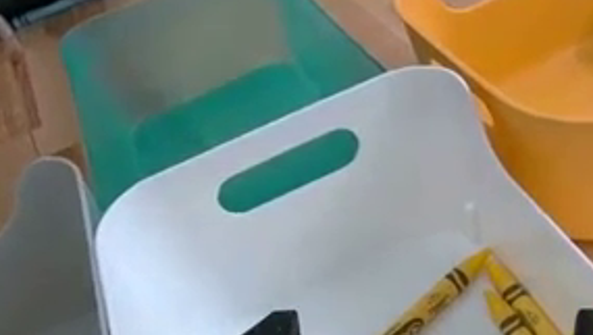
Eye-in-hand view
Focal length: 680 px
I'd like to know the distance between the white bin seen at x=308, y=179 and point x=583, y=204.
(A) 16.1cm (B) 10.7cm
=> (B)
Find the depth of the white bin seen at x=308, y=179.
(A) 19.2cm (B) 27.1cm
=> (B)
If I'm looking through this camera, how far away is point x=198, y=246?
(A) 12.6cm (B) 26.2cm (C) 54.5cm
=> (B)
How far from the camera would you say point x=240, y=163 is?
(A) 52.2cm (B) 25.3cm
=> (B)
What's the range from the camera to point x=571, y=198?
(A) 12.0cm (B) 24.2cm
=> (B)
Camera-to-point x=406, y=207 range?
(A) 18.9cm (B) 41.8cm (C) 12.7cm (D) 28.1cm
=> (D)
